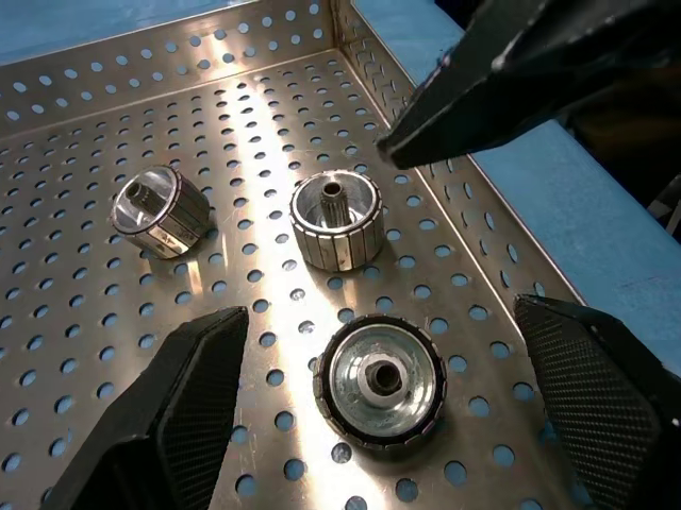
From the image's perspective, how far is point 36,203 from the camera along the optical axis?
0.695 feet

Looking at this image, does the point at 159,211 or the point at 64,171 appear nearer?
the point at 159,211

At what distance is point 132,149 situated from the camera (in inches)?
8.93

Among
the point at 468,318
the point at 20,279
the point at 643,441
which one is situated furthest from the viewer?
the point at 20,279

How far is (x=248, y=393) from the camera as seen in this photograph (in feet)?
0.459

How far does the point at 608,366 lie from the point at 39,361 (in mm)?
183

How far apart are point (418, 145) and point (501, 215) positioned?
67mm

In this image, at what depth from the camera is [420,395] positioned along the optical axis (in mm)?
112

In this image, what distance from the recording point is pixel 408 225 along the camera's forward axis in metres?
0.175

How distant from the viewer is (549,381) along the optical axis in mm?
90

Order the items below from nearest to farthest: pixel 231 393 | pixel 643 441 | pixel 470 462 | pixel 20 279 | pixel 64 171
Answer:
pixel 643 441 → pixel 231 393 → pixel 470 462 → pixel 20 279 → pixel 64 171

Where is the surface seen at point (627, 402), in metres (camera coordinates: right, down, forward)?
(0.044, 0.022, 0.065)

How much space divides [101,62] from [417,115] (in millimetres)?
232

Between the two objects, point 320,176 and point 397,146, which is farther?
point 320,176

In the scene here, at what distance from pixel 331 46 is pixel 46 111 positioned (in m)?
0.174

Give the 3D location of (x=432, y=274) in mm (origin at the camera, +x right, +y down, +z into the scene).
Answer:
(34, 6, 160)

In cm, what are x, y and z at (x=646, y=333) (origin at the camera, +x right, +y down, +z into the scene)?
(10.2, 2.5, 14.0)

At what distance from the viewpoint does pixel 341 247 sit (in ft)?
0.501

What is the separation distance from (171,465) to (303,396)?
7.8 centimetres

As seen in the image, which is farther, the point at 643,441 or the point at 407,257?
the point at 407,257

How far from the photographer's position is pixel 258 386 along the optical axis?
0.463 feet

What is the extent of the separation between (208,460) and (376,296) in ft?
0.308

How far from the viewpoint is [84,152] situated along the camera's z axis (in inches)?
9.05
